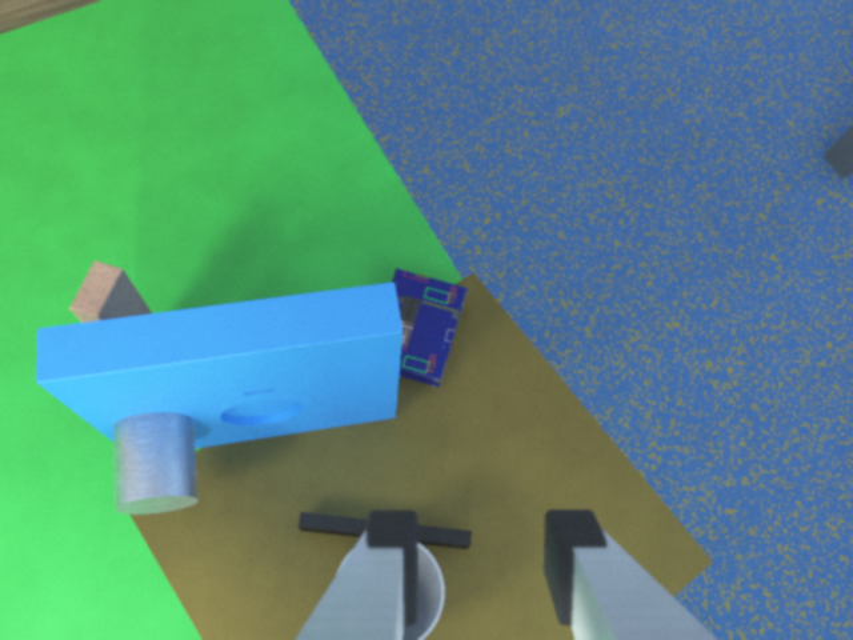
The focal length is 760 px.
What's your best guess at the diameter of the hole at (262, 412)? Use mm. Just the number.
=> 50
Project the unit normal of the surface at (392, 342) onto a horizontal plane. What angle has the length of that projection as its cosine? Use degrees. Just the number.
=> 0
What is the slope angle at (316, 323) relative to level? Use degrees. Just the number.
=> 0
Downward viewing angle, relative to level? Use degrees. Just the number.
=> 67
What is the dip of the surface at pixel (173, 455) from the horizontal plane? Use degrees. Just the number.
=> 41
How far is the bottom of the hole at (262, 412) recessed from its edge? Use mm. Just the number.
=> 6
